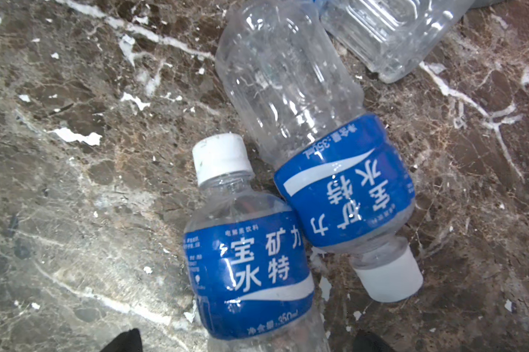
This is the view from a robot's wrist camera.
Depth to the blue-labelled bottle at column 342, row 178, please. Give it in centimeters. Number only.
11.2

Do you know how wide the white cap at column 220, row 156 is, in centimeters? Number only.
2.0

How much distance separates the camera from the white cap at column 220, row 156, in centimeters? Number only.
12.6

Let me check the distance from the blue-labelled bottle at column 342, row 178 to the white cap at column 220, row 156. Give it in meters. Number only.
0.060

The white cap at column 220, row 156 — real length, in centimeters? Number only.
2.8

